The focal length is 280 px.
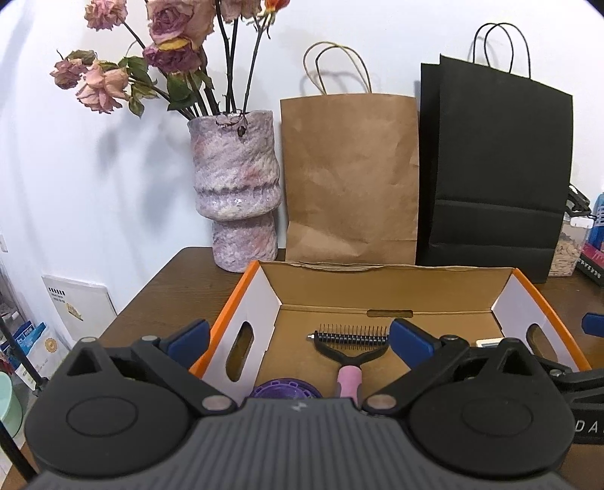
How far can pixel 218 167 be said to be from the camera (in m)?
0.347

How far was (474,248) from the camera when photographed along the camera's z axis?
35.6cm

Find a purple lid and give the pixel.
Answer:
[287,388]

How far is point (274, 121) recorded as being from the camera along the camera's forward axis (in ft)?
1.387

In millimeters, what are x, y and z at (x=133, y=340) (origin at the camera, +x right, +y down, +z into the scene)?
(-208, 111, 293)

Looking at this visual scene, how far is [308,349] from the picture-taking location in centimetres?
28.6

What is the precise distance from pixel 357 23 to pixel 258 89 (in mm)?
201

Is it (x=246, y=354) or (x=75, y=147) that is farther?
(x=75, y=147)

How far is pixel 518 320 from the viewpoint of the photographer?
24.8 centimetres

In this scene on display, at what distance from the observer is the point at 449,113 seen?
0.953 ft

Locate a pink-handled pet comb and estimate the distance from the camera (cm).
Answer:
[351,339], 27.3 cm

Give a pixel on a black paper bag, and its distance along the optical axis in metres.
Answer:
(495, 170), 0.306 metres

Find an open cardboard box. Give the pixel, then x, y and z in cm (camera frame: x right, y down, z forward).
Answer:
[378, 287], at (9.1, 4.2, 31.9)

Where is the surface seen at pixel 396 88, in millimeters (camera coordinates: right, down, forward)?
(152, -259, 375)

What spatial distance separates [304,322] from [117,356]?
26.0 centimetres

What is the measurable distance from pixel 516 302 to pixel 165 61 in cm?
48.8

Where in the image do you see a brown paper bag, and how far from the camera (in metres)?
(351, 177), 0.388 metres

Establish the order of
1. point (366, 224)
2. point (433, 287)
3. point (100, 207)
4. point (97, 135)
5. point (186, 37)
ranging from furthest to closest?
point (100, 207) → point (97, 135) → point (366, 224) → point (433, 287) → point (186, 37)

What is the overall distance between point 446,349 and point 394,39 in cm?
45.9

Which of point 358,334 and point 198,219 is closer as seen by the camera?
point 358,334

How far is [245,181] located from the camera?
35.9cm

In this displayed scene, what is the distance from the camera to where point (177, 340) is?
10.4 cm
